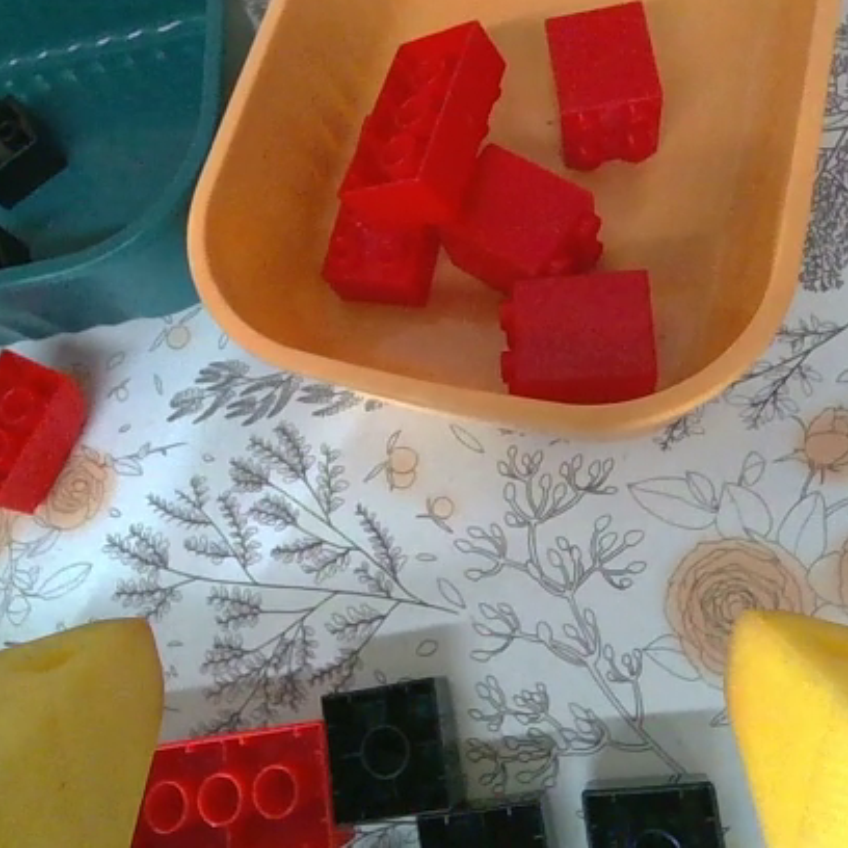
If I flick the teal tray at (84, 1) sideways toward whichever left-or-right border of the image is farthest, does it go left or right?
right
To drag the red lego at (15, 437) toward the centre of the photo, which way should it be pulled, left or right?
right
